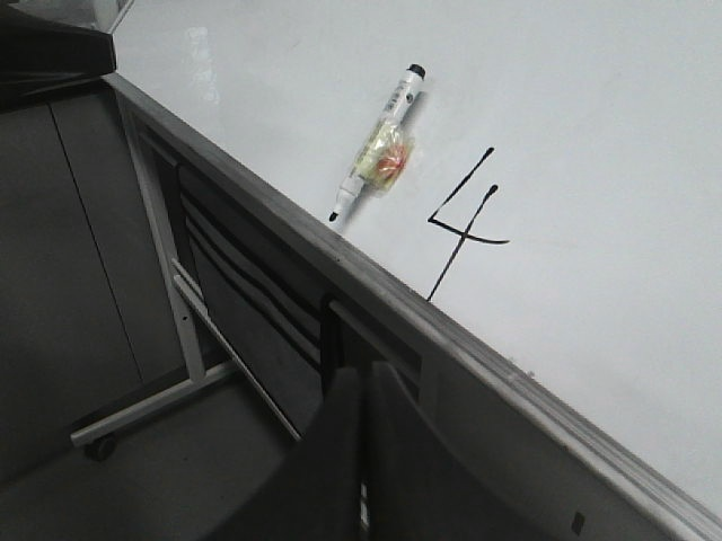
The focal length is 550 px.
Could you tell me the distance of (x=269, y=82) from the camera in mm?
547

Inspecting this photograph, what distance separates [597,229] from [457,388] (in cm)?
12.7

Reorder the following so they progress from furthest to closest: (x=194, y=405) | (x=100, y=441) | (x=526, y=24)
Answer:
1. (x=194, y=405)
2. (x=100, y=441)
3. (x=526, y=24)

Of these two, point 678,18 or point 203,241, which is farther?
point 203,241

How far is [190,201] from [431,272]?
1.770 ft

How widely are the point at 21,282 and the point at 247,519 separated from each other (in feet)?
3.698

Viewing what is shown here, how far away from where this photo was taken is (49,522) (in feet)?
3.839

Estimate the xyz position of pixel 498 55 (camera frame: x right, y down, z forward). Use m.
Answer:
(0.093, -0.142, 0.389)

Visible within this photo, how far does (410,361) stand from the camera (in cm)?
45.1

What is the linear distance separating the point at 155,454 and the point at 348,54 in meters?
1.142

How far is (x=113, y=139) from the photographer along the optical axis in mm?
973

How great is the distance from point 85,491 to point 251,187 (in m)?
1.062

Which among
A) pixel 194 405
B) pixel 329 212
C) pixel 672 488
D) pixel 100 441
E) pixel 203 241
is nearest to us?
pixel 672 488

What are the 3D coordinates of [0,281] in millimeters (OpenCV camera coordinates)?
(-647, 40, 988)

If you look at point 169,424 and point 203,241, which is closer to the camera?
point 203,241

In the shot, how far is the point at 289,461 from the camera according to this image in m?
0.078

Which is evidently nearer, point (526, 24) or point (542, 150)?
point (542, 150)

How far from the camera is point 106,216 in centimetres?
104.0

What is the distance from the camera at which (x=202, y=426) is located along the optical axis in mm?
1368

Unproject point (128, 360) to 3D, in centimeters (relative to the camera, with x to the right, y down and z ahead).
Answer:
(-53.2, 22.7, 124.6)

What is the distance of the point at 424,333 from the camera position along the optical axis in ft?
1.116

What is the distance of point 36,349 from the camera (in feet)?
3.616

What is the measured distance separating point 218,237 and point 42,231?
1.426ft
